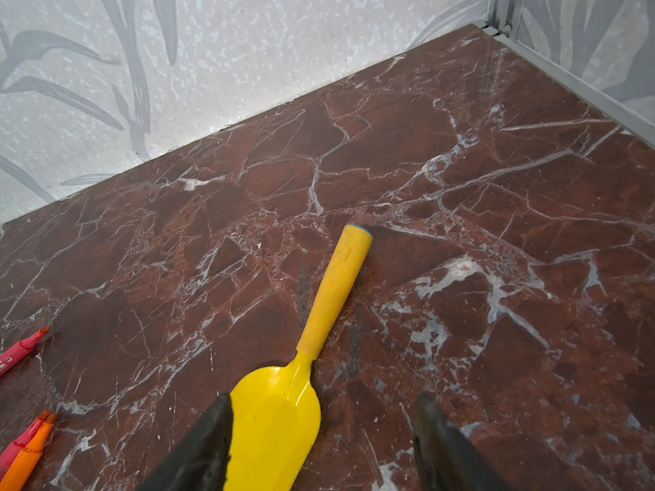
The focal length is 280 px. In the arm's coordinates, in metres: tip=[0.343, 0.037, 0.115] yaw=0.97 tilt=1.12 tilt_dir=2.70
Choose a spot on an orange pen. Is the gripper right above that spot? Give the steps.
Orange pen: pixel (24, 464)
Where the gripper would land: (367, 433)
Gap right in the image ≈ -0.282 m
Gap up in the image ≈ -0.014 m
Image right, in the arm's axes = (cos(yaw), sin(yaw)) = (cos(0.97), sin(0.97)) = (0.565, 0.825)
Image up, in the arm's axes = (-sin(yaw), cos(yaw)) = (-0.825, 0.565)
Move = gap right × image right + gap up × image up = -0.282 × (0.565, 0.825) + (-0.014) × (-0.825, 0.565) = (-0.148, -0.241) m
Target = tip + move = (0.343, 0.037) + (-0.148, -0.241) = (0.195, -0.204) m
Length of the move = √((-0.148)² + (-0.241)²) = 0.283 m
Lined up (within 0.02 m)? 0.283 ≥ 0.02, so no
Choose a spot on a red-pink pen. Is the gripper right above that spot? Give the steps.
Red-pink pen: pixel (19, 351)
Where the gripper would land: (367, 433)
Gap right in the image ≈ -0.360 m
Gap up in the image ≈ 0.078 m
Image right, in the arm's axes = (cos(yaw), sin(yaw)) = (cos(0.97), sin(0.97)) = (0.565, 0.825)
Image up, in the arm's axes = (-sin(yaw), cos(yaw)) = (-0.825, 0.565)
Move = gap right × image right + gap up × image up = -0.360 × (0.565, 0.825) + 0.078 × (-0.825, 0.565) = (-0.268, -0.253) m
Target = tip + move = (0.343, 0.037) + (-0.268, -0.253) = (0.075, -0.216) m
Length of the move = √((-0.268)² + (-0.253)²) = 0.369 m
Lined up (within 0.02 m)? 0.369 ≥ 0.02, so no
